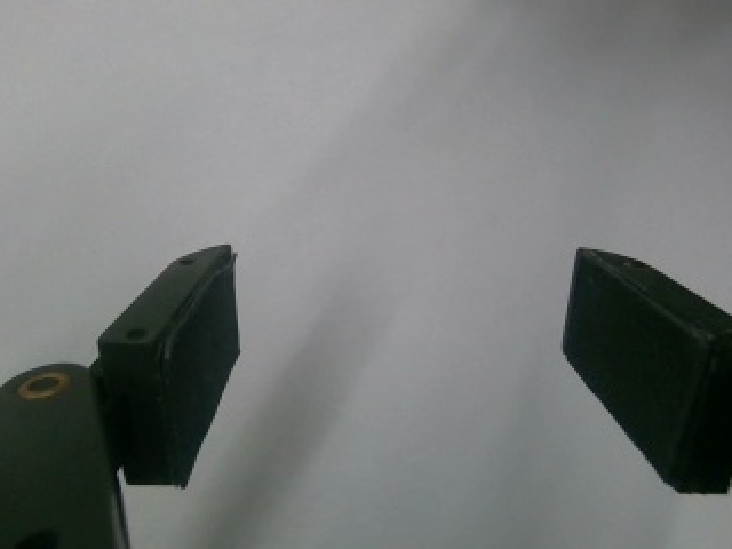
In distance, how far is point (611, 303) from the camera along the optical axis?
91 mm

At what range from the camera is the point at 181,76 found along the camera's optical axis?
0.620ft

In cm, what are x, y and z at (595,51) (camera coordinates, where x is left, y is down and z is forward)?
(-10.8, -10.5, 23.4)

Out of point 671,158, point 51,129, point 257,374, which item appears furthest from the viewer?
point 671,158

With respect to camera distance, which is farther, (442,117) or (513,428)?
(442,117)

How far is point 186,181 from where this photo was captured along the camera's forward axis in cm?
17.1

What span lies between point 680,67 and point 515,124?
3.93 inches

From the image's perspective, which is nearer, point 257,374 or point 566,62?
point 257,374

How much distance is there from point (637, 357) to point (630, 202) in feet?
0.454

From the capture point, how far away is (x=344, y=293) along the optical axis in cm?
16.5

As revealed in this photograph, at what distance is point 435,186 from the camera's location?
18.8cm

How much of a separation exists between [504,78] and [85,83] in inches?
6.67

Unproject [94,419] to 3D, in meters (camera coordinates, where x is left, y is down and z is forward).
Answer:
(0.033, 0.018, 0.059)

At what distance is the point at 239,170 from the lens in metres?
0.177

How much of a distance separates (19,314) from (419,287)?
4.94 inches

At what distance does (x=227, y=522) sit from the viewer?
133 mm

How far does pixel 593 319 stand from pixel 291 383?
0.089 m

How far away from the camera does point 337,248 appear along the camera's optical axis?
171 millimetres

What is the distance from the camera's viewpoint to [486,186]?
192 mm

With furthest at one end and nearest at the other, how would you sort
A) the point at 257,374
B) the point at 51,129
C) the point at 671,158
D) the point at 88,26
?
the point at 671,158 → the point at 88,26 → the point at 51,129 → the point at 257,374

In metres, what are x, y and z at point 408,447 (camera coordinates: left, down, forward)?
(-0.013, 0.052, 0.149)

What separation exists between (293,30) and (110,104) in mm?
81

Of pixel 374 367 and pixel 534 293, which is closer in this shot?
pixel 374 367
